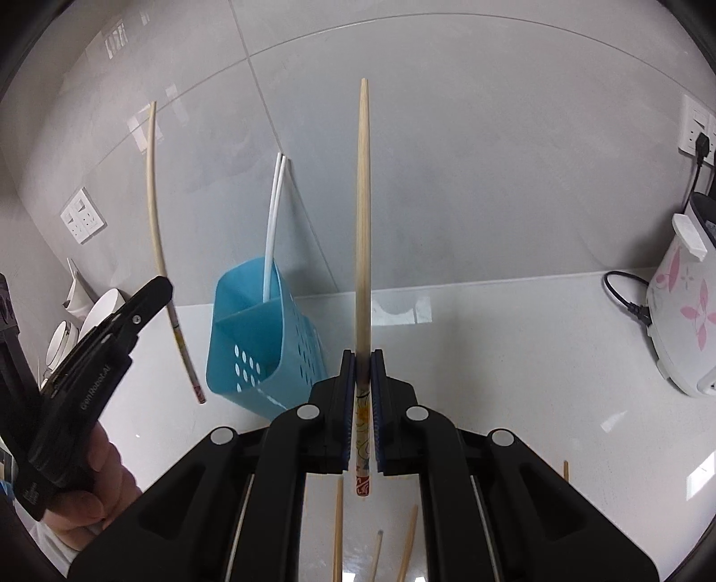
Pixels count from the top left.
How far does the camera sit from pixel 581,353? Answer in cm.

25.7 cm from the camera.

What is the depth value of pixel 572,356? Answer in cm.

Looks like 25.9 cm.

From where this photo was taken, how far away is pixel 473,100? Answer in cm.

Around 18.6 cm.

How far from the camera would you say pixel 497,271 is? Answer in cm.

About 34.0 cm.

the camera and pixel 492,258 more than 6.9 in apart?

Yes.

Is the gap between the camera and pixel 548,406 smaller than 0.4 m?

Yes.

